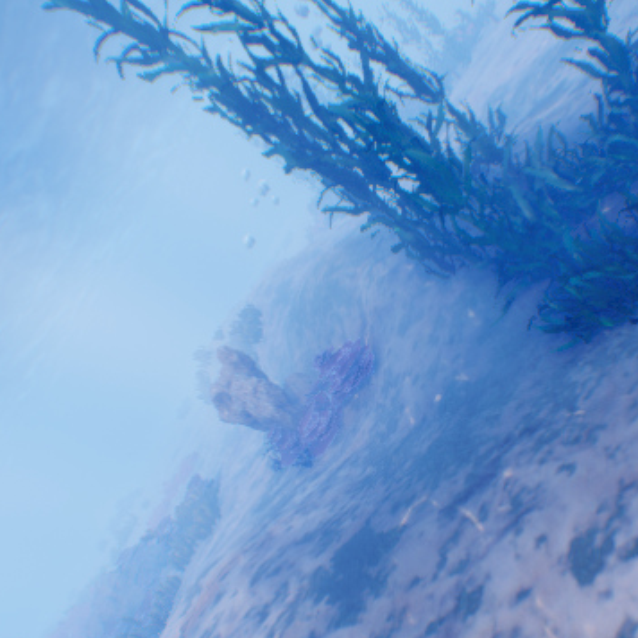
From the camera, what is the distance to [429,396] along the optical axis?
9413 millimetres

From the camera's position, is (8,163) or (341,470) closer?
(341,470)

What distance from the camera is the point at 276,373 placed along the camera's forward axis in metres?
19.4

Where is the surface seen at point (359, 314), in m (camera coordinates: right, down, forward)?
(0.99, -0.03, 13.39)

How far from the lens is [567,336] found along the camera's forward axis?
7.05 m

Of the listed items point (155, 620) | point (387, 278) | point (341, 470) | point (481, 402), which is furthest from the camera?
point (155, 620)

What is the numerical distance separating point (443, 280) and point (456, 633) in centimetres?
718

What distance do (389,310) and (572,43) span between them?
24.0ft

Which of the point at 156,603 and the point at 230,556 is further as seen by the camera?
the point at 156,603

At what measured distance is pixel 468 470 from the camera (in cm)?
621

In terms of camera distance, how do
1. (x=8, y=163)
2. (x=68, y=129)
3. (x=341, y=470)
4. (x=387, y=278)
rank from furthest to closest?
(x=68, y=129), (x=8, y=163), (x=387, y=278), (x=341, y=470)

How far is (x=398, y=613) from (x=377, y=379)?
6.86 m

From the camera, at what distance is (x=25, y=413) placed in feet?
218

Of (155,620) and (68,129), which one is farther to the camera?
(68,129)

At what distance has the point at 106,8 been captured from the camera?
8.93 m

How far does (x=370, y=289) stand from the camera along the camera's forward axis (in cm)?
1306

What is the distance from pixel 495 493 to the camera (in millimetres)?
5331

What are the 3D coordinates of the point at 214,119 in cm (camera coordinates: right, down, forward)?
(-1183, -2282, 7341)

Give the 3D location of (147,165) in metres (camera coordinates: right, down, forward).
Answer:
(-13.94, -12.28, 52.04)

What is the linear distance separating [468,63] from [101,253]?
3986cm

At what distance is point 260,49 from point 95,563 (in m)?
61.8

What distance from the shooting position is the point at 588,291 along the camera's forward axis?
21.2ft

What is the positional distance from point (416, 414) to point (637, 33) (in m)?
7.87
